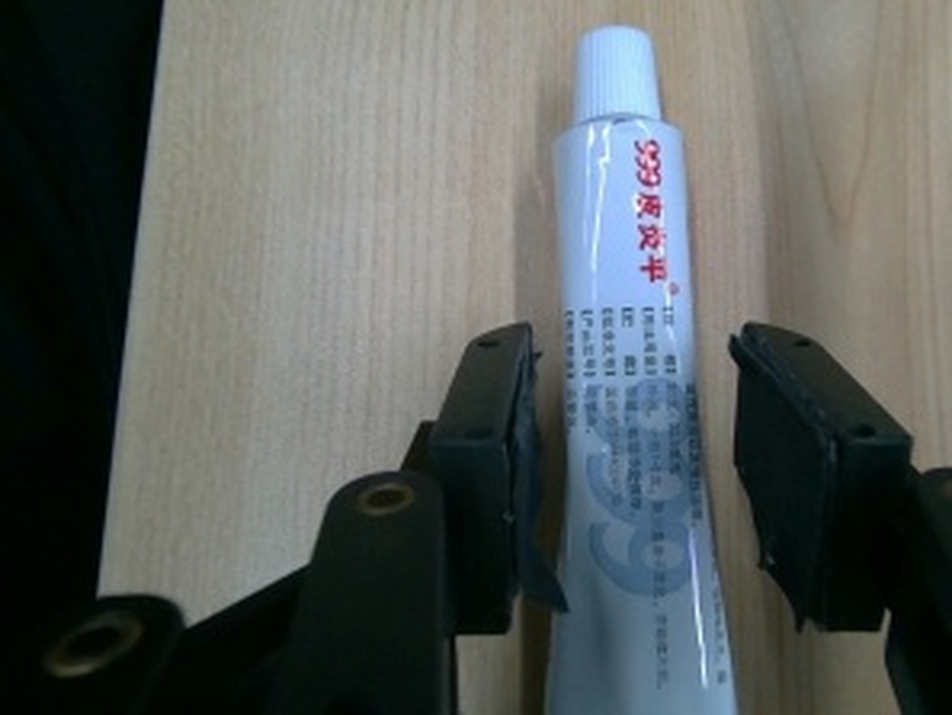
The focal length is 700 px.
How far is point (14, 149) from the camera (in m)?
0.125
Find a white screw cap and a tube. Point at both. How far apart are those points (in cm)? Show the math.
White screw cap: pixel (617, 52), depth ≈ 11.2 cm
Tube: pixel (639, 639), depth ≈ 10.1 cm
Offset across the image ≈ 9.0 cm
Depth offset = 11.2 − 10.1 = 1.1 cm
Straight-line distance = √(offset across the image² + depth offset²) = √(9.0² + 1.1²) = 9.1 cm
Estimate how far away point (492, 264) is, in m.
0.123
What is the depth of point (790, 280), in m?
0.125
